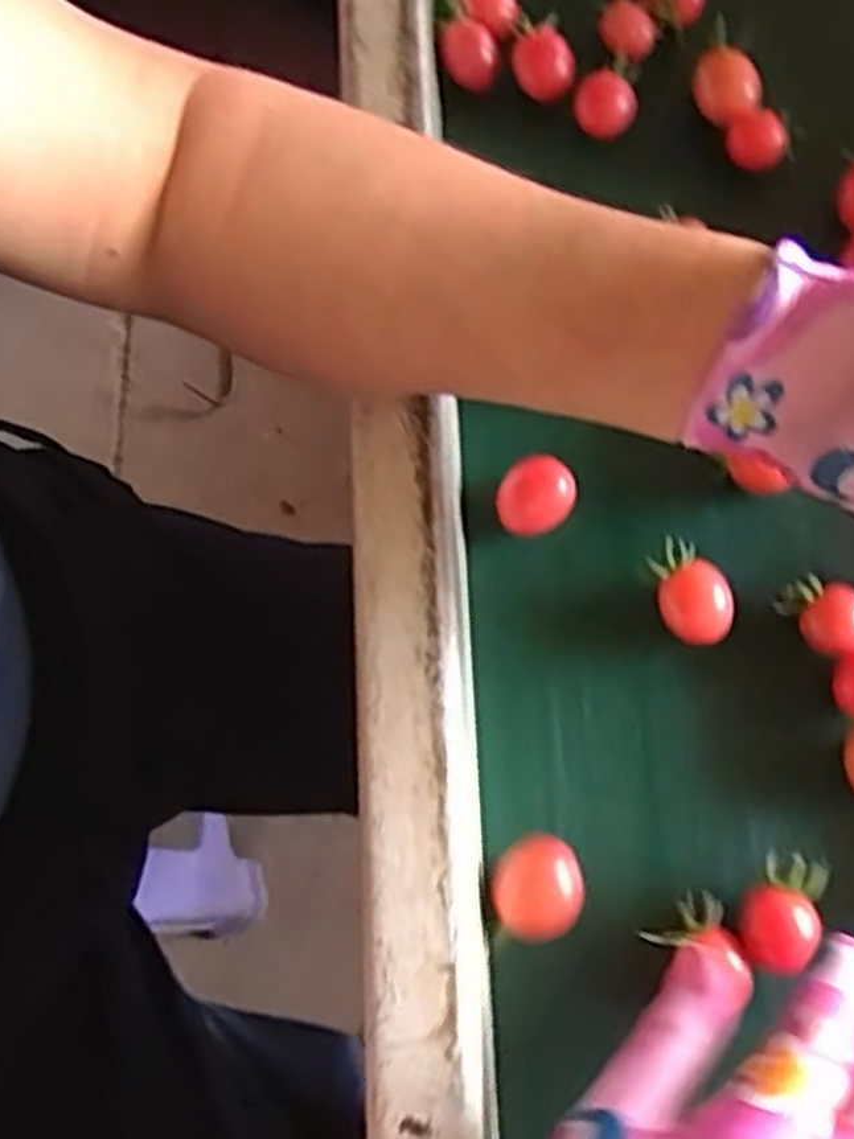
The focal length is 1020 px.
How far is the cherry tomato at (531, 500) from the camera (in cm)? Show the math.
Endpoints: (536, 454), (536, 537)
Actual size ≈ 3.2 cm
Apparent size = 537 - 454 = 83 px
Distance from the camera = focal length × actual size / apparent size = 1020 × 3.2 / 83 = 39.3 cm
